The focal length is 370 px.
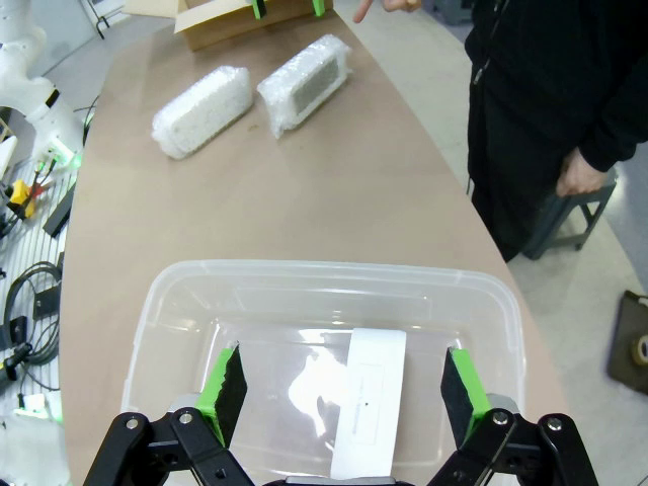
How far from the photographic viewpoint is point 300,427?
34.2 centimetres

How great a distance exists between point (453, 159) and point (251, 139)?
1283 millimetres

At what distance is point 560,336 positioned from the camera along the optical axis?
114.5 cm

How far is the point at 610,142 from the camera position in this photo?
429 mm

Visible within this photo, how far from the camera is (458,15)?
209.5 centimetres

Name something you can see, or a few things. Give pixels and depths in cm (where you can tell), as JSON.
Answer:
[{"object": "clear tub", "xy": [334, 267]}, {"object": "open brown cardboard box", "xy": [242, 19], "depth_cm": 68.2}, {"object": "bare white clock", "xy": [370, 415], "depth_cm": 27.2}]

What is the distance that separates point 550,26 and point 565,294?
1.146 metres

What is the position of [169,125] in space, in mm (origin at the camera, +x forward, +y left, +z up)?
(479, 224, 182)

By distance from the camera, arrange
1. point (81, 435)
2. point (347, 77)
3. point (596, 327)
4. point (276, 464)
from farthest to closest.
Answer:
point (596, 327)
point (347, 77)
point (81, 435)
point (276, 464)

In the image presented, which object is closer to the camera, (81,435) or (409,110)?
(81,435)

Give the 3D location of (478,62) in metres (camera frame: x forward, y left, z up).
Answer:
(0.571, -0.282, 0.346)

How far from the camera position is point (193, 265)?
0.327 m

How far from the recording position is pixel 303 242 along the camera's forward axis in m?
0.440

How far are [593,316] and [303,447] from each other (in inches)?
53.09

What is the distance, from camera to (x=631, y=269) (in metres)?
1.189

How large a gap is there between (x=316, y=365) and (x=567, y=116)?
519 mm

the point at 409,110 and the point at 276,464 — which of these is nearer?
the point at 276,464

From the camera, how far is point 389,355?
295 millimetres
